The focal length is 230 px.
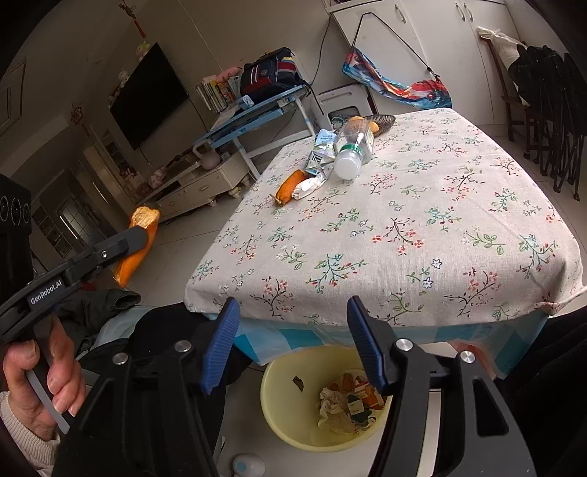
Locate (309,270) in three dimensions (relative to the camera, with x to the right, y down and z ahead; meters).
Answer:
(0.016, 0.024, 0.222)

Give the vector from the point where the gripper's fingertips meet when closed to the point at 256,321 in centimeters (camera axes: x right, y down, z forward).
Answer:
(-5.5, 7.1, 17.9)

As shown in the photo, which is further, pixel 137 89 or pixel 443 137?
pixel 137 89

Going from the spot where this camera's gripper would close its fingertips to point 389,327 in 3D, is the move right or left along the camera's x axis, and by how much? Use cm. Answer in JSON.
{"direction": "right", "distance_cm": 4.0}

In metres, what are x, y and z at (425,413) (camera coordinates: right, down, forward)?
(0.036, 0.046, 0.041)

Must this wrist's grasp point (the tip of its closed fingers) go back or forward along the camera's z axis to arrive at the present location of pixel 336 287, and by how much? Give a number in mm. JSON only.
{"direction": "forward", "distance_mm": 67}

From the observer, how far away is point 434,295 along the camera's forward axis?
0.156 m

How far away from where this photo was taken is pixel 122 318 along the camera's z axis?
465 millimetres

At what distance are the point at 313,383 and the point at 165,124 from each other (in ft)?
7.991

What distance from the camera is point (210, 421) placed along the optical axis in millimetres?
235

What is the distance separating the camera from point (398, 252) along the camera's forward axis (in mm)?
188

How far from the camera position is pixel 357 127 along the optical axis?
337mm

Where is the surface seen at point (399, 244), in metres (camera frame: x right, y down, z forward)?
(0.098, -0.002, 0.194)

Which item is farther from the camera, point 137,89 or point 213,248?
point 137,89

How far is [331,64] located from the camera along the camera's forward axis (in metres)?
1.118

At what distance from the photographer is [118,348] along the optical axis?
31.3cm

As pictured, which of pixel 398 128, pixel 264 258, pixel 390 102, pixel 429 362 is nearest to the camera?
pixel 429 362

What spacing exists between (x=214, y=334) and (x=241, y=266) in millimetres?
199

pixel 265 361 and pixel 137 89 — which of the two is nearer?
pixel 265 361

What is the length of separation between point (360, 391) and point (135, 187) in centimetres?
313.3

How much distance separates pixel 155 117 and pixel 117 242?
7.811 ft

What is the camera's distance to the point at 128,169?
235.5 cm

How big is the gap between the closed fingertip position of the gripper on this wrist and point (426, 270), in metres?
0.112

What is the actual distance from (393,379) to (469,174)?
273mm

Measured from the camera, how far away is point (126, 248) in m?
0.129

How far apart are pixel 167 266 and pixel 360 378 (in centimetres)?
158.9

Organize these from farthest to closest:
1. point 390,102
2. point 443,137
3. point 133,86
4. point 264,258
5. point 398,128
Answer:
1. point 133,86
2. point 390,102
3. point 398,128
4. point 443,137
5. point 264,258
